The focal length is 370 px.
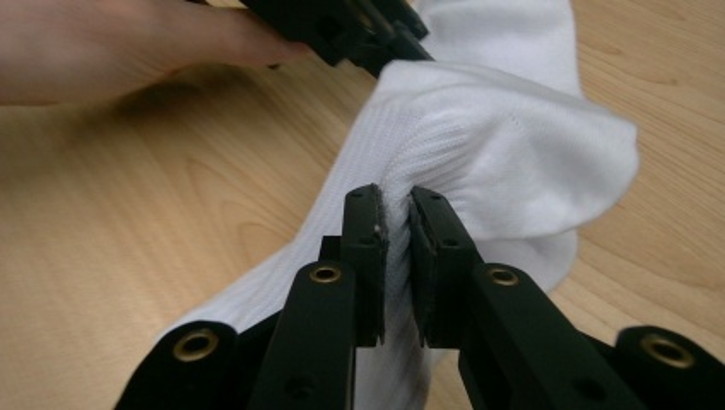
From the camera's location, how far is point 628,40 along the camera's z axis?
0.724 ft

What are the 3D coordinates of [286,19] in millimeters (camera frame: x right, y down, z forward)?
(-25, -63, 125)

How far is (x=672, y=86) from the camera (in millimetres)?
202

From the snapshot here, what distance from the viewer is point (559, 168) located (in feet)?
0.395

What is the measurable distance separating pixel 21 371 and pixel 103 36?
0.410ft

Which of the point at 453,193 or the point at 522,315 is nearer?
the point at 522,315

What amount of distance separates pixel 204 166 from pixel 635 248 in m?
0.195

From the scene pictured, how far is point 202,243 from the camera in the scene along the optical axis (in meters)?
0.158

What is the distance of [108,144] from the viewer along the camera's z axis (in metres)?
0.183

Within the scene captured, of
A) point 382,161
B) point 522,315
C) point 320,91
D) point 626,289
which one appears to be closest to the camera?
point 522,315

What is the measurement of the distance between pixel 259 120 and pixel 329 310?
150mm

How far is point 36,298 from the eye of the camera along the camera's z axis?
0.481ft

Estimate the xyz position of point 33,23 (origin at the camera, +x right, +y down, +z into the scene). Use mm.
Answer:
(-112, -62, 126)

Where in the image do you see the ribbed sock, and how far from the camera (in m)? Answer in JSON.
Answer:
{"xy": [505, 146], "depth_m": 0.118}

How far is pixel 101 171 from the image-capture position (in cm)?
17.6

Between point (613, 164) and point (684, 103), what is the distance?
129 mm

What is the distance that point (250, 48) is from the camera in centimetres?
14.4

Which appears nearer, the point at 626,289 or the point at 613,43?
the point at 626,289
